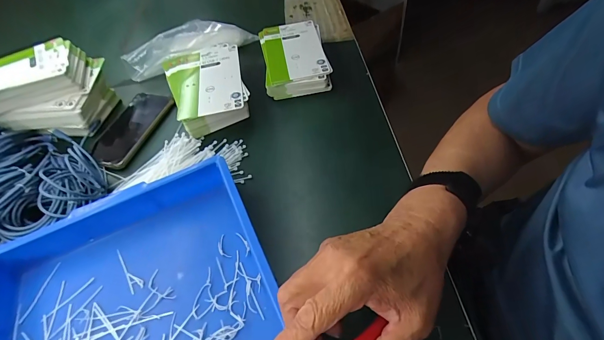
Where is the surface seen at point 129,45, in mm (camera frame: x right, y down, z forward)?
(-671, -481, 1231)

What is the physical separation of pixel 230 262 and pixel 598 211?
333 mm

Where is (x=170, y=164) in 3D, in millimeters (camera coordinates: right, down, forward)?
(-187, -8, 450)

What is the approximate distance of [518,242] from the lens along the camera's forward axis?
0.324 metres

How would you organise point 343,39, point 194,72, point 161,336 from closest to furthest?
point 161,336 → point 194,72 → point 343,39

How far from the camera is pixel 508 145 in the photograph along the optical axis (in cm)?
34.2

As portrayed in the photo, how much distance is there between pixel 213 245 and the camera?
0.372 metres

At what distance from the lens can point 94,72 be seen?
53.4 cm

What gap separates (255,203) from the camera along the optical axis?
1.354 feet

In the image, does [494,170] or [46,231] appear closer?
[494,170]

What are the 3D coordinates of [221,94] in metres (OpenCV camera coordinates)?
(-0.125, -0.117, 0.494)

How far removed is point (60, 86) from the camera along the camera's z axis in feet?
1.573

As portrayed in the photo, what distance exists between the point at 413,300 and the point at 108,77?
5.039 feet

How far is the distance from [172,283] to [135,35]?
114.2 cm

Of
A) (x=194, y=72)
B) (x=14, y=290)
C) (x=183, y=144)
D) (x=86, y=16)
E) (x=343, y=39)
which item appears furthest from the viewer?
(x=86, y=16)

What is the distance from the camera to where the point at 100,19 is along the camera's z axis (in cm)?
111.1

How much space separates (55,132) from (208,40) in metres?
0.298

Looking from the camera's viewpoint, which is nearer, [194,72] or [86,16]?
[194,72]

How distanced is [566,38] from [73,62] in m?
0.626

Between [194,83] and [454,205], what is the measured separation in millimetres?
429

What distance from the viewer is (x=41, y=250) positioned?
36.7cm

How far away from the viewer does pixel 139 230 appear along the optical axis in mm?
398

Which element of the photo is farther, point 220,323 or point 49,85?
point 49,85
